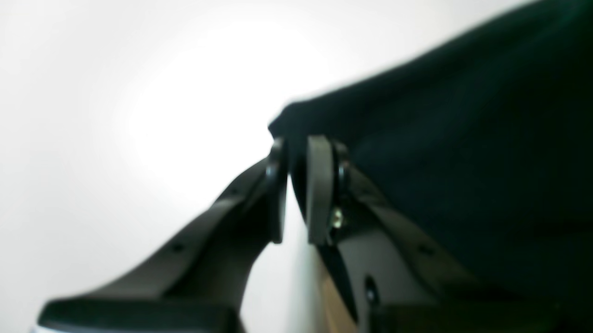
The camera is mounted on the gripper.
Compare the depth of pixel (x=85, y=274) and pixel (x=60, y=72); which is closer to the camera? pixel (x=85, y=274)
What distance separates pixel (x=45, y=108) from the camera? 18.4 cm
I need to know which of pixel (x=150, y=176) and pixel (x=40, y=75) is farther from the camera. pixel (x=40, y=75)
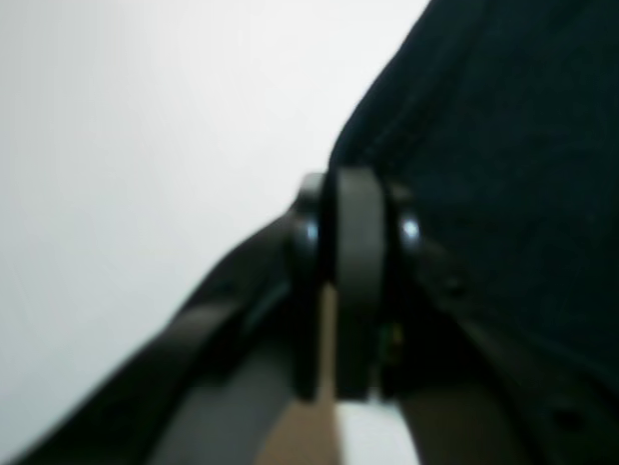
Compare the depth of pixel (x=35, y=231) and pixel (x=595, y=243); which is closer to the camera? pixel (x=595, y=243)
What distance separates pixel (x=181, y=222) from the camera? 17.2 cm
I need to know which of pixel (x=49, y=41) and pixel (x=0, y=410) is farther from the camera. pixel (x=49, y=41)
